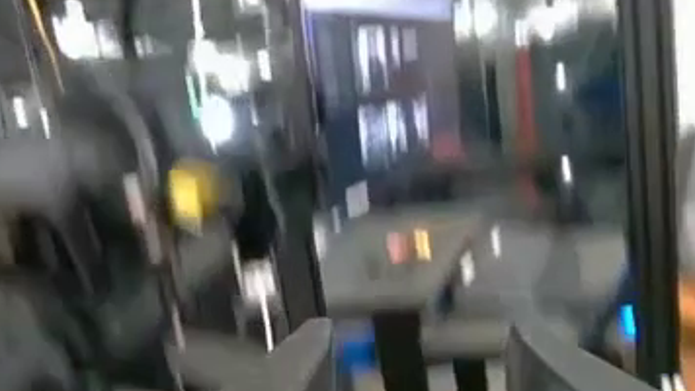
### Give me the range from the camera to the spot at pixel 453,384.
Around 954 mm

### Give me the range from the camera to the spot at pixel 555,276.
Around 1115 mm

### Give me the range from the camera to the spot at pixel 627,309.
Around 618 mm

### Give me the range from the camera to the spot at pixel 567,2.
Around 1952 mm

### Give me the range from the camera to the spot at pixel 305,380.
Around 80 mm

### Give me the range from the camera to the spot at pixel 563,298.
Around 1021 mm

